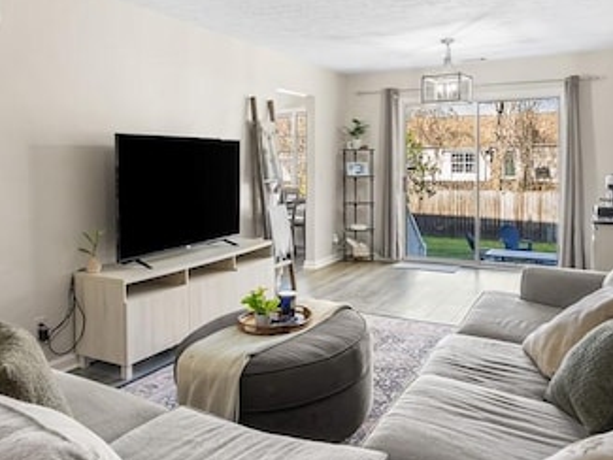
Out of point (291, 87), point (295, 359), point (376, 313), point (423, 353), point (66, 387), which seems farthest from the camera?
point (291, 87)

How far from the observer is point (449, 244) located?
7156mm

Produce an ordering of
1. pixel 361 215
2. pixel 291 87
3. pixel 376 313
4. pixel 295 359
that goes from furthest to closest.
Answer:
pixel 361 215 > pixel 291 87 > pixel 376 313 > pixel 295 359

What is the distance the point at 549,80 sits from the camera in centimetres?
622

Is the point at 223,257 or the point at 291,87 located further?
the point at 291,87

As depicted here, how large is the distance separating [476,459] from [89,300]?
105 inches

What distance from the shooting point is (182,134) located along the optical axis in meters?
4.46

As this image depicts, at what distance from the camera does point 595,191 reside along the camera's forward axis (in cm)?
616

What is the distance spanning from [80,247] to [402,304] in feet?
9.51

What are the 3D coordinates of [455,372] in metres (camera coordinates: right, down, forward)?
(0.59, 0.56, 2.29)

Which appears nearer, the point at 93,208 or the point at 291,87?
the point at 93,208

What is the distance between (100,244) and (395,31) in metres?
3.13

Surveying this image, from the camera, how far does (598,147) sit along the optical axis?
608 centimetres

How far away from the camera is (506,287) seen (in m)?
5.95

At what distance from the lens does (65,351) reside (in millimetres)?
3554

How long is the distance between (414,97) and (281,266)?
9.41 feet

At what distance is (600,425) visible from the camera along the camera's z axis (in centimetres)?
181

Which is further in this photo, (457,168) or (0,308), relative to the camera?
(457,168)

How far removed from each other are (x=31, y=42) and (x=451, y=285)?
14.9 feet

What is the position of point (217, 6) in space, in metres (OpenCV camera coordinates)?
(-0.68, -1.71, 3.95)

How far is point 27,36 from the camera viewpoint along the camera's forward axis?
318 cm

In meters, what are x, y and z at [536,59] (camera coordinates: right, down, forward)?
(2.61, -1.97, 6.25)

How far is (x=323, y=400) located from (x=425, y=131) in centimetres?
533
